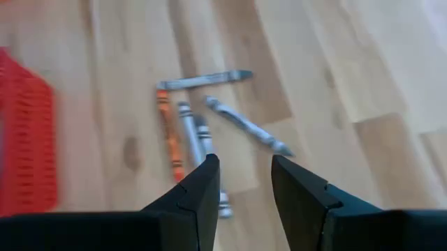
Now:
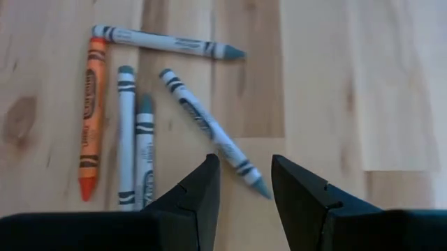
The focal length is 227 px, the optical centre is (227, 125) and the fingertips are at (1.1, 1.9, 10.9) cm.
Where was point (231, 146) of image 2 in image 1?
[259, 131]
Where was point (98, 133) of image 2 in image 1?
[176, 146]
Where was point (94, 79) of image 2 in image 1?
[165, 115]
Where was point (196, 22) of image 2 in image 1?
[214, 62]
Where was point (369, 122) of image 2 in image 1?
[347, 90]
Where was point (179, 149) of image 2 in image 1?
[227, 142]
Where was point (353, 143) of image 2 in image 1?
[340, 106]
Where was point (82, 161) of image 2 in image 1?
[173, 164]
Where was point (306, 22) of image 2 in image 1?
[285, 39]
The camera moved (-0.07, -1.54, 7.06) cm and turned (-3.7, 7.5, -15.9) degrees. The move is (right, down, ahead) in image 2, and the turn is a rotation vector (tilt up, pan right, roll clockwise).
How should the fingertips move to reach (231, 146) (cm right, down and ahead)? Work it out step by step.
Same point in image 1: (259, 131)
Lens distortion: small
Without the rotation = (259, 131) rotated by (3.7, -7.5, 15.9) degrees = (229, 121)
Disparity in y = 121 - 146 = -25 px
Pixels from centre = 121 - 125 = -4 px
Depth = (focal length * move down - pixels from centre * move ahead) / disparity = (227 * (-1.54) - (-4) * 7.06) / (-25) = (-349.58 - (-28.24)) / (-25) = -321.34 / (-25) = 12.9 cm
Right of the camera = (x - centre x) * depth / focal length = (231 - 227) * 12.9 / 227 = 0.2 cm
Down from the camera = (y - centre y) * depth / focal length = (146 - 125) * 12.9 / 227 = 1.2 cm
Offset = (right, down, depth) - fingertips = (0.2, 1.2, 12.9) - (1.1, 1.9, 10.9) = (-0.9, -0.7, 2.0) cm
Would the fingertips close on that exact spot? no
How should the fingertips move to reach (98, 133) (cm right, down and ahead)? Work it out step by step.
Same point in image 1: (176, 146)
Lens distortion: small
Without the rotation = (176, 146) rotated by (3.7, -7.5, 15.9) degrees = (142, 112)
Disparity in x = 142 - 98 = 44 px
Pixels from centre = 142 - 227 = -85 px
Depth = (focal length * move right - pixels from centre * move ahead) / disparity = (227 * (-0.07) - (-85) * 7.06) / 44 = (-15.89 - (-600.1)) / 44 = 584.21 / 44 = 13.3 cm
Right of the camera = (x - centre x) * depth / focal length = (98 - 227) * 13.3 / 227 = -7.6 cm
Down from the camera = (y - centre y) * depth / focal length = (133 - 125) * 13.3 / 227 = 0.5 cm
Offset = (right, down, depth) - fingertips = (-7.6, 0.5, 13.3) - (1.1, 1.9, 10.9) = (-8.7, -1.4, 2.4) cm
Would the fingertips close on that exact spot? no
